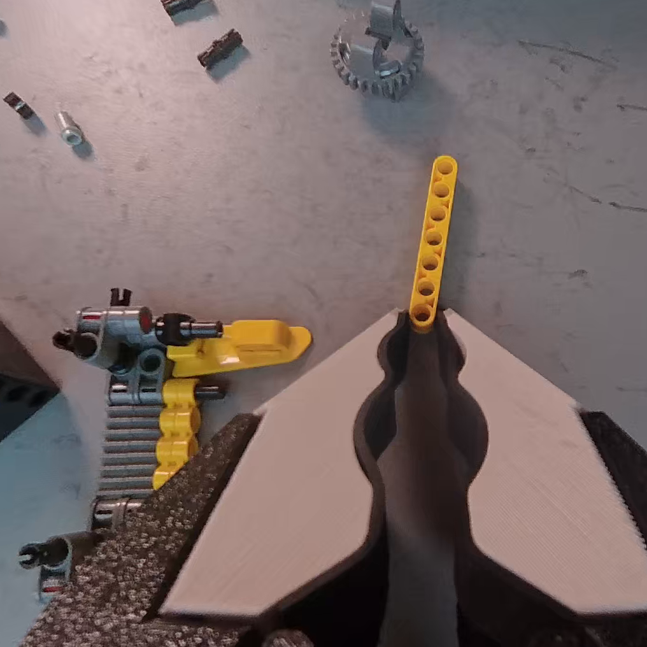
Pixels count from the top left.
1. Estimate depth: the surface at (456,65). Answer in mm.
It's 179 mm away.
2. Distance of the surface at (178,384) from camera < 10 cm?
nope
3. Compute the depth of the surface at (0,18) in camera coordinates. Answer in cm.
Close to 21.6 cm.
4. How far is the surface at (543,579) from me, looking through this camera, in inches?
I'd estimate 2.4 in.
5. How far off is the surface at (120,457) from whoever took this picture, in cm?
Roughly 15.1 cm.
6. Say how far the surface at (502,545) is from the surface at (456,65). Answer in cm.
Roughly 16.5 cm in a straight line.
